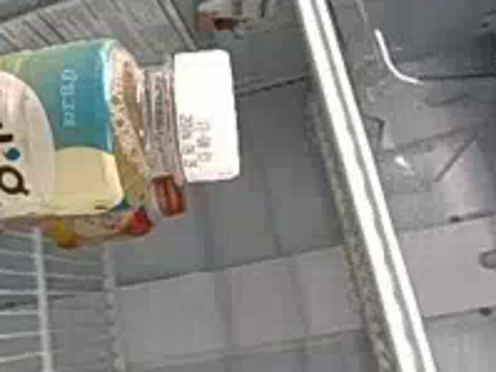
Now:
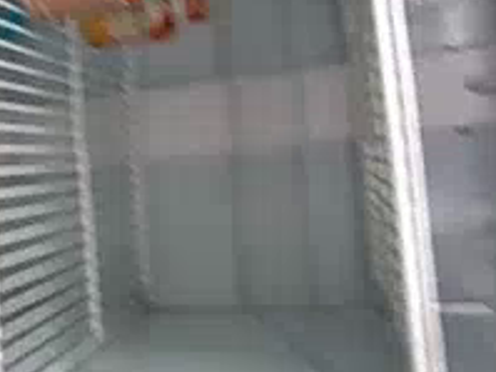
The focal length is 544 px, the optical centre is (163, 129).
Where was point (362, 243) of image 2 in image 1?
out of view
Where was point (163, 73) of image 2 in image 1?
[144, 265]
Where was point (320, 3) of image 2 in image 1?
[304, 180]
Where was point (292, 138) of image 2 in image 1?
[294, 334]
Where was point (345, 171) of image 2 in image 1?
[359, 369]
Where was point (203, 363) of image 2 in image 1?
out of view
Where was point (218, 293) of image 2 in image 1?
out of view
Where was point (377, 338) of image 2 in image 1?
out of view
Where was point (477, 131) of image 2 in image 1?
out of view
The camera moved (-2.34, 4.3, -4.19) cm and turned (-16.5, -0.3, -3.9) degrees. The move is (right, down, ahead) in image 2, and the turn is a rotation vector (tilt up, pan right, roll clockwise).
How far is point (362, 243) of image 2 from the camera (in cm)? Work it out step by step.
Match in image 1: out of view, so can't triangulate
Depth by eye ~ 63.5 cm
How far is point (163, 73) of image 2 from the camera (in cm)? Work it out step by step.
Match in image 1: (144, 265)
Lens distortion: small
Without the rotation = (144, 265) rotated by (16.5, 0.3, 3.9) degrees = (144, 104)
Disparity in y = 104 - 73 = 31 px
Pixels from centre = 104 - 129 = -25 px
Depth = (focal length * move down - pixels from centre * move ahead) / disparity = (544 * 4.3 - (-25) * (-4.19)) / 31 = (2339.2 - 104.75) / 31 = 2234.45 / 31 = 72.1 cm
